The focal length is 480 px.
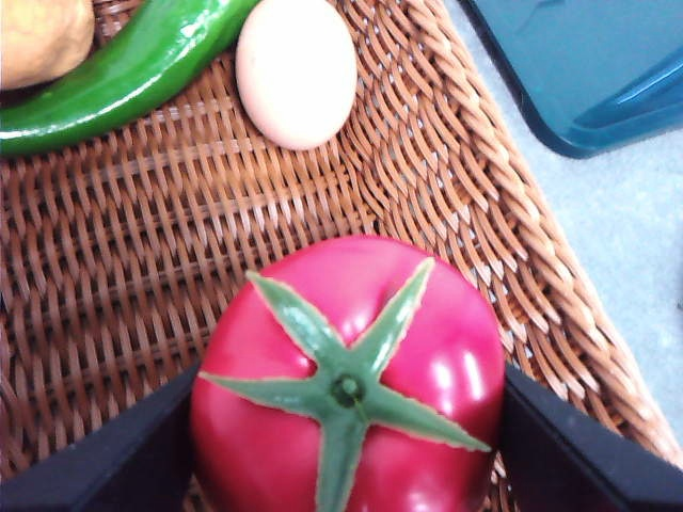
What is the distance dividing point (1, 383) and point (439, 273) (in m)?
0.135

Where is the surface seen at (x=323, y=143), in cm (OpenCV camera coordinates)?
(-1.0, -4.3, 18.3)

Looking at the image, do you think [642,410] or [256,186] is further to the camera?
[256,186]

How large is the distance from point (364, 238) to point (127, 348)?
0.100 meters

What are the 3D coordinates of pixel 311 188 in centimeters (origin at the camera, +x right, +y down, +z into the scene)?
(-1.5, -2.7, 19.2)

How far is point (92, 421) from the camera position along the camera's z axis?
0.151m

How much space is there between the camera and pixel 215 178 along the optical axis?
185 millimetres

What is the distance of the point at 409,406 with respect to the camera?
8.4 cm

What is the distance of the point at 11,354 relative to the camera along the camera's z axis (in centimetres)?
15.1

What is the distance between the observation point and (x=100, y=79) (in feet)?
0.542

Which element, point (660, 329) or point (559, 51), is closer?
point (660, 329)

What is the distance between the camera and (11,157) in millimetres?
157

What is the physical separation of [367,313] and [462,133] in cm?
8.9

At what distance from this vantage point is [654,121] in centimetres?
25.0

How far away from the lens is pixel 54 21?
0.144m

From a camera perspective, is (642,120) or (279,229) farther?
(642,120)

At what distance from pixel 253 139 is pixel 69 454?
0.138 m
